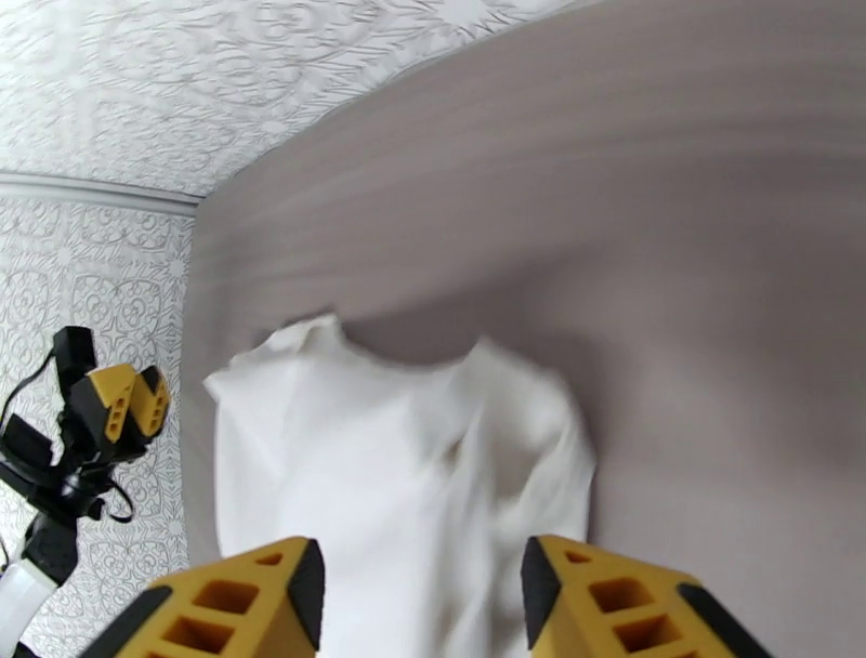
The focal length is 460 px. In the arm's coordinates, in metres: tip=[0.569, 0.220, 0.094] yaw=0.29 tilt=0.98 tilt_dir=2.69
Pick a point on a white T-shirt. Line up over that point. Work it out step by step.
White T-shirt: pixel (485, 462)
Going straight down, the gripper lands at: (607, 493)
Offset right in the image ≈ -0.041 m
Offset up in the image ≈ 0.011 m
Image right, in the arm's axes = (cos(yaw), sin(yaw)) = (cos(0.29), sin(0.29)) = (0.958, 0.286)
Image up, in the arm's axes = (-sin(yaw), cos(yaw)) = (-0.286, 0.958)
Move = offset right × image right + offset up × image up = -0.041 × (0.958, 0.286) + 0.011 × (-0.286, 0.958) = (-0.042, -0.001) m
Target = tip + move = (0.569, 0.220) + (-0.042, -0.001) = (0.527, 0.219) m
Distance to move = √((-0.042)² + (-0.001)²) = 0.042 m
Already lined up (within 0.02 m)? 0.042 ≥ 0.02, so no
